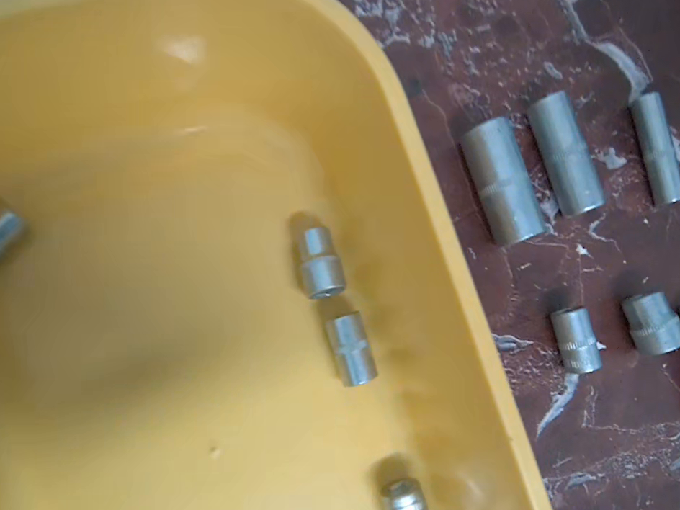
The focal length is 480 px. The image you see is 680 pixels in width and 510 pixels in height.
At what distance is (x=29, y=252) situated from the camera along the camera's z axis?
163mm

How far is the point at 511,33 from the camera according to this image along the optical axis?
0.759 feet

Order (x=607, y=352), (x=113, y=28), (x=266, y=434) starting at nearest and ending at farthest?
1. (x=113, y=28)
2. (x=266, y=434)
3. (x=607, y=352)

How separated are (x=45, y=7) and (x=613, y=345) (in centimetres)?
23.8

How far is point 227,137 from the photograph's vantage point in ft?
0.616

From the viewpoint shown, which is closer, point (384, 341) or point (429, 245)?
point (429, 245)

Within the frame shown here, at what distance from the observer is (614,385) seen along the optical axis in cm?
21.9

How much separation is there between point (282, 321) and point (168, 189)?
0.063 metres

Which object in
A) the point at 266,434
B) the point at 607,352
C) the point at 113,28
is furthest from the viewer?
the point at 607,352

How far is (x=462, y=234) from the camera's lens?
0.692 feet

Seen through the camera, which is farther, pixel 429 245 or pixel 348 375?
pixel 348 375

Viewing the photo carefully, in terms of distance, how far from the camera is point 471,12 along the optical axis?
228 millimetres

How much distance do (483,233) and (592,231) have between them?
54mm

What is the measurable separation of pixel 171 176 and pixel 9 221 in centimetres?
5.5

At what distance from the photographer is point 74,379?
160mm

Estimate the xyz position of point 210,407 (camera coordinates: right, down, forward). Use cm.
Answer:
(-4.8, 5.2, 17.0)

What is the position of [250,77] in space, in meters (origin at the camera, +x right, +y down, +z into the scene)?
(-0.031, -0.056, 0.170)

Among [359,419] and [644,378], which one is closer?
[359,419]

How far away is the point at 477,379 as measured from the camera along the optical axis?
0.139m

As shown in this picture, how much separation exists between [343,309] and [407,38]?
11.3cm

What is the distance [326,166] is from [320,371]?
0.239ft

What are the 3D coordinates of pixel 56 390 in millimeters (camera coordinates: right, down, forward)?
(-98, 44, 157)

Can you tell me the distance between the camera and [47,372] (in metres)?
0.158
